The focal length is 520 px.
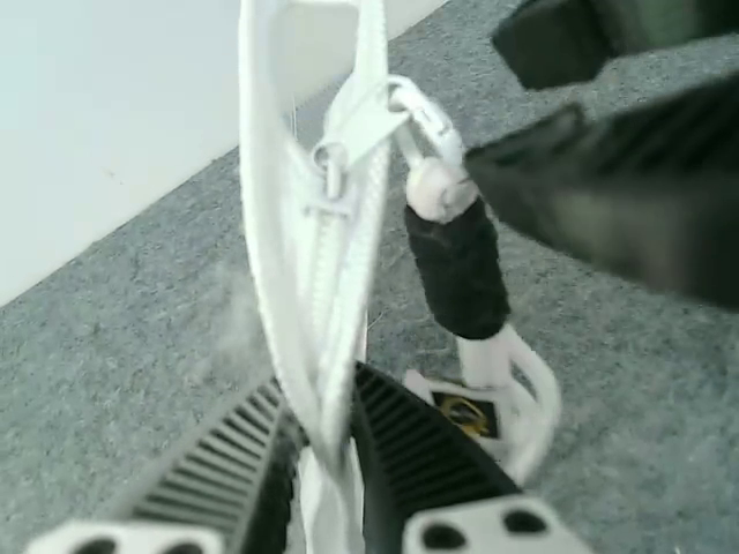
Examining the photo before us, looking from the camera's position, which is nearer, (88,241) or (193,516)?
(193,516)

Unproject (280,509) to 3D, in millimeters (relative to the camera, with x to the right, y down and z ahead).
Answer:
(-16, 40, 93)

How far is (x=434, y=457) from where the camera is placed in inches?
3.61

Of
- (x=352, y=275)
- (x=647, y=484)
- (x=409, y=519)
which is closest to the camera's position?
(x=409, y=519)

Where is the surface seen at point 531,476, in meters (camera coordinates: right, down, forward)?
(0.070, 0.083, 0.224)

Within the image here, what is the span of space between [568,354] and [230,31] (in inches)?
13.20

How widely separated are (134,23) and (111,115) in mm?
66

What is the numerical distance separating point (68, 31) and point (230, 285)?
19.9 cm

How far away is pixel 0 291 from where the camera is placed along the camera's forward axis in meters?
0.398

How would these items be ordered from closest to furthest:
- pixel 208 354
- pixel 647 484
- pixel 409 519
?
pixel 409 519 → pixel 647 484 → pixel 208 354

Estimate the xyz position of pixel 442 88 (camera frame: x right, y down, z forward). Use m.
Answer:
(0.053, -0.141, 0.379)

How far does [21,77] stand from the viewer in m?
0.341

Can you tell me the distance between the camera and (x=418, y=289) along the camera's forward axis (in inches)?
11.43

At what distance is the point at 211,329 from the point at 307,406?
0.229 metres

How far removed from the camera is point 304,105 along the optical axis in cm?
43.8

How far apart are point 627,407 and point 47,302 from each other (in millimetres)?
388

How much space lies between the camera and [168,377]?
31.3 centimetres

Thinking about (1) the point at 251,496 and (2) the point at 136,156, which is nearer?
(1) the point at 251,496

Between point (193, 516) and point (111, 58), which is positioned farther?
point (111, 58)

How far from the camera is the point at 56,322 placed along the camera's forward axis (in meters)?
0.372

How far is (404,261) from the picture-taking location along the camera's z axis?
303 mm

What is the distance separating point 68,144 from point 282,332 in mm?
353

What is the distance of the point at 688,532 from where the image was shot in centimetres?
19.8
